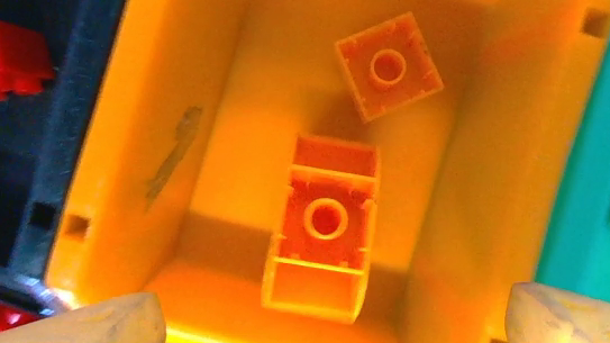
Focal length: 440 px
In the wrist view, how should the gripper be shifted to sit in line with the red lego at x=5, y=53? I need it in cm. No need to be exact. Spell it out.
Left by twelve centimetres / up by three centimetres
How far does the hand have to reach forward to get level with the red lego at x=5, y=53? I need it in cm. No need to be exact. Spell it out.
Nine centimetres
